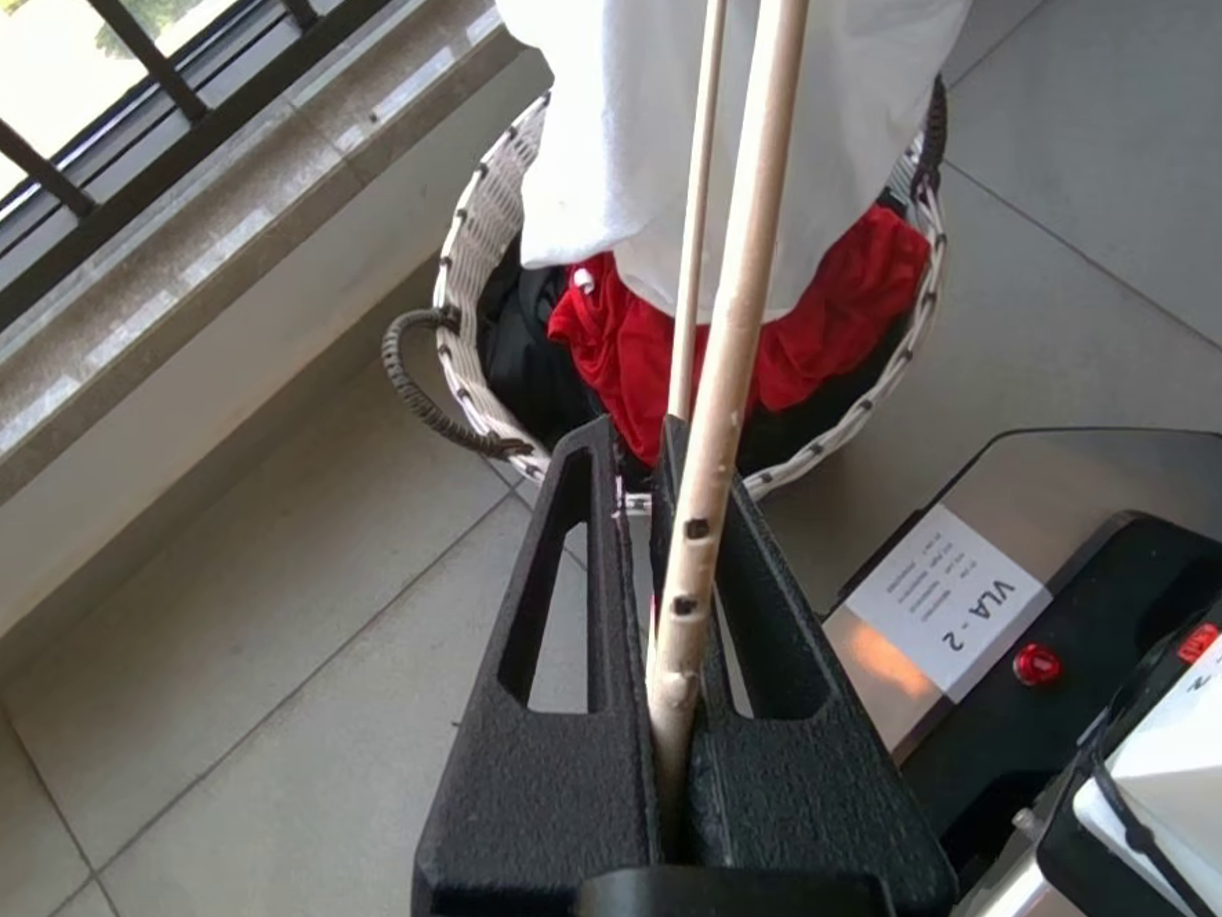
The white label at (x=950, y=600) is roughly 0.103 metres across.
From the lens, the white label at (x=950, y=600) is about 0.650 metres away.
The segment joining the garment at (x=606, y=323) and the basket at (x=490, y=206) has a length of 0.160 metres.
